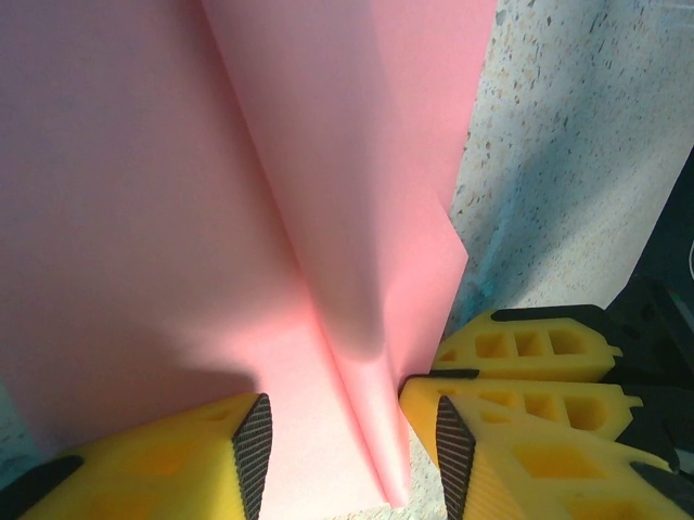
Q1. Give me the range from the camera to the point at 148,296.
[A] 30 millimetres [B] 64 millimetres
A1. [B] 64 millimetres

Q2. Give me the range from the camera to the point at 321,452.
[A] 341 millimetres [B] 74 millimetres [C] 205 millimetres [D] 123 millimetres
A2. [D] 123 millimetres

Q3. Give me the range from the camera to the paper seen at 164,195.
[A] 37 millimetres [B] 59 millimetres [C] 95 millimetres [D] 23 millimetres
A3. [B] 59 millimetres

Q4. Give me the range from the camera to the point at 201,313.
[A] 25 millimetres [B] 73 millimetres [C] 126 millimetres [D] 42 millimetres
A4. [B] 73 millimetres

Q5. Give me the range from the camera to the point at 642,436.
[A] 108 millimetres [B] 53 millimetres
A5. [A] 108 millimetres

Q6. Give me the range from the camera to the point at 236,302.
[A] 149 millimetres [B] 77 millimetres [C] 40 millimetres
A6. [B] 77 millimetres

